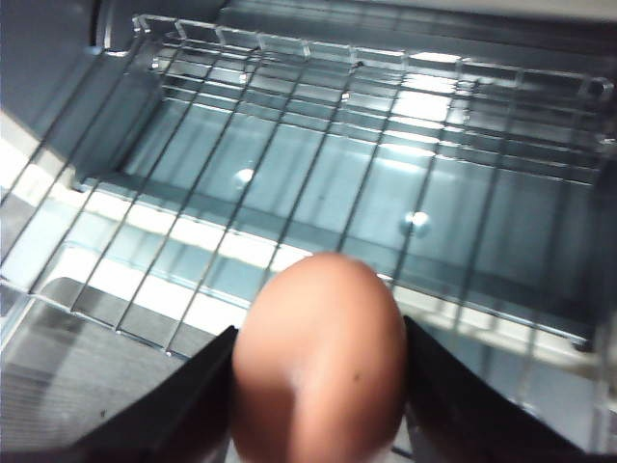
- the egg at 319,359 → pixel 426,62 length: 0.212 m
- pixel 233,403 distance from viewpoint: 0.096 m
- depth offset pixel 360,204 relative to pixel 527,284: 0.036 m
- range pixel 292,201 to pixel 360,204: 0.038 m
- pixel 247,399 z distance from camera: 0.094 m
